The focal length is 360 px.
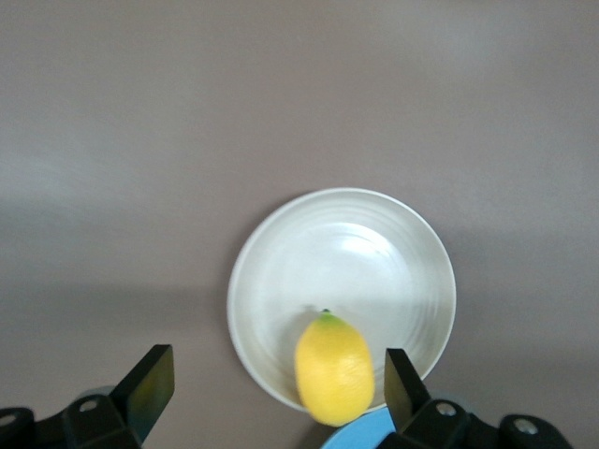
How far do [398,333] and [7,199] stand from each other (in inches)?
13.72

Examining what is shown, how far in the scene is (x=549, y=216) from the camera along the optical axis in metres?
0.35

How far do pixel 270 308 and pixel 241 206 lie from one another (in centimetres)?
9.2

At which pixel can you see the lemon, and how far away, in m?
[334,370], 0.275 m

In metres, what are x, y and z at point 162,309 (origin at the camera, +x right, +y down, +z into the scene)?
(-0.120, 0.069, 0.311)

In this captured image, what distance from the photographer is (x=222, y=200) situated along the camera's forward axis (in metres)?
0.31

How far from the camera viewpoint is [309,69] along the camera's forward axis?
0.32m

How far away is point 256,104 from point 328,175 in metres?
0.09

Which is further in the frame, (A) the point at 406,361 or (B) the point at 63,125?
(B) the point at 63,125

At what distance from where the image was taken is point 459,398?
353 mm

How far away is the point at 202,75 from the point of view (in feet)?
1.00

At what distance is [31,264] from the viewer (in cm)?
29.5

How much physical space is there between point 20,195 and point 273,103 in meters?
0.22

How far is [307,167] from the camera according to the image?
0.32 metres

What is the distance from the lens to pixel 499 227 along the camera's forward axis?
349 millimetres

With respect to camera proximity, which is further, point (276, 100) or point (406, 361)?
point (276, 100)

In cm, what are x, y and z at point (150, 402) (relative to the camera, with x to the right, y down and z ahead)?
(-5.4, 6.2, 12.7)
